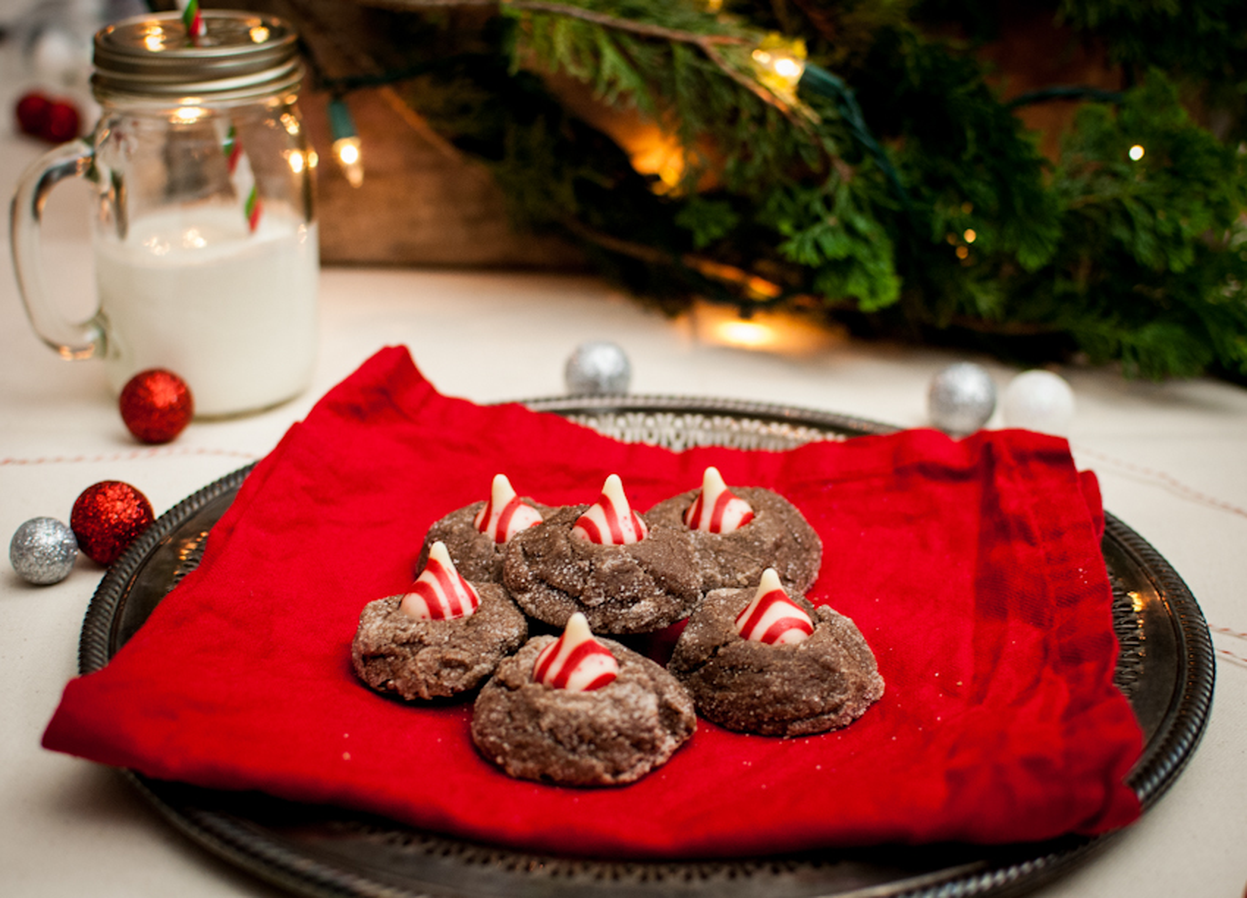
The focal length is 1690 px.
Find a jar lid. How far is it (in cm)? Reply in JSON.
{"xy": [197, 60], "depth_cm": 57.7}
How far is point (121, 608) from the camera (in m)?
0.48
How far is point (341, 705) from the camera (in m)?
0.45
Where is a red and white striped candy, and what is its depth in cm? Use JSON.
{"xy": [575, 661], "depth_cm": 44.6}
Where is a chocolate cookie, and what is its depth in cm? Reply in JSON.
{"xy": [581, 721], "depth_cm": 43.5}
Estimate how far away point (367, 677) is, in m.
0.46
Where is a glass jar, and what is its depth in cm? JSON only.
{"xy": [191, 213], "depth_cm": 62.4}
